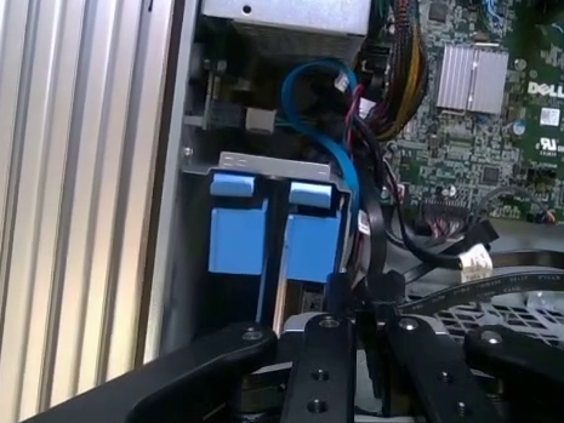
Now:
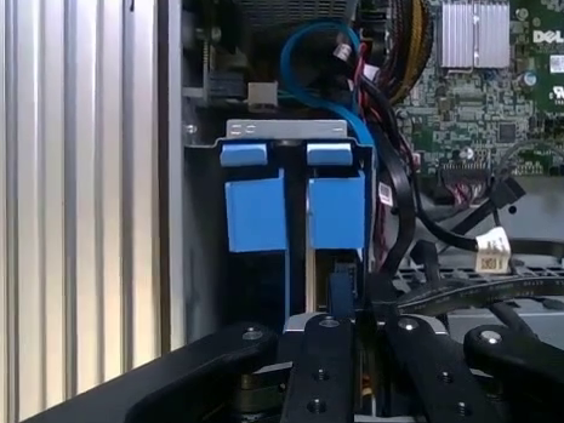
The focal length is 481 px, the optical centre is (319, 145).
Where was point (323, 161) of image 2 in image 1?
[303, 202]
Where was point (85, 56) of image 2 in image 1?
[100, 50]
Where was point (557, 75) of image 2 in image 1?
[546, 127]
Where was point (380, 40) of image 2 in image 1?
[380, 75]
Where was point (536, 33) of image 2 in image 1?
[531, 84]
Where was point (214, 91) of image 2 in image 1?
[213, 120]
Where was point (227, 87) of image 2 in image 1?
[226, 118]
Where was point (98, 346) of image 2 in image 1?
[80, 325]
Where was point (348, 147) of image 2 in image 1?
[329, 191]
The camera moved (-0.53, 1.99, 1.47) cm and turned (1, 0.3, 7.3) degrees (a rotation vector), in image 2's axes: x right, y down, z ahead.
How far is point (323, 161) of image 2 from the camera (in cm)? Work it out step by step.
Same point in image 1: (303, 202)
Lens distortion: small
Corrected for the turn = (303, 202) rotated by (-1, -0.3, -7.3) degrees = (308, 212)
Parallax in y = 212 - 161 = 51 px
Pixels from centre = 212 - 145 = 67 px
Depth = (focal length * move down - pixels from centre * move ahead) / parallax = (481 * 1.99 - 67 * 1.47) / 51 = (957.19 - 98.49) / 51 = 858.7 / 51 = 16.8 cm
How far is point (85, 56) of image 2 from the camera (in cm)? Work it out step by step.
Same point in image 1: (100, 50)
Lens distortion: small
Corrected for the turn = (100, 50) rotated by (-1, -0.3, -7.3) degrees = (88, 87)
Parallax in y = 87 - 56 = 31 px
Pixels from centre = 87 - 145 = -58 px
Depth = (focal length * move down - pixels from centre * move ahead) / parallax = (481 * 1.99 - (-58) * 1.47) / 31 = (957.19 - (-85.26)) / 31 = 1042.45 / 31 = 33.6 cm
